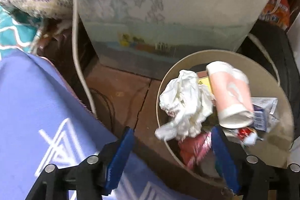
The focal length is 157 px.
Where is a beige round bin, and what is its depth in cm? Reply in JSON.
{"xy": [276, 83], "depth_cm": 22.6}
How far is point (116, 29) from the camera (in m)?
0.30
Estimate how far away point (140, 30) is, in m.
0.29
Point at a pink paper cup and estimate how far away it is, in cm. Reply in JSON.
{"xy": [230, 94], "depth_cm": 19.6}
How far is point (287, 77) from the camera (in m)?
0.48
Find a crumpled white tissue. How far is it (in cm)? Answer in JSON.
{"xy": [187, 104], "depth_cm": 15.3}
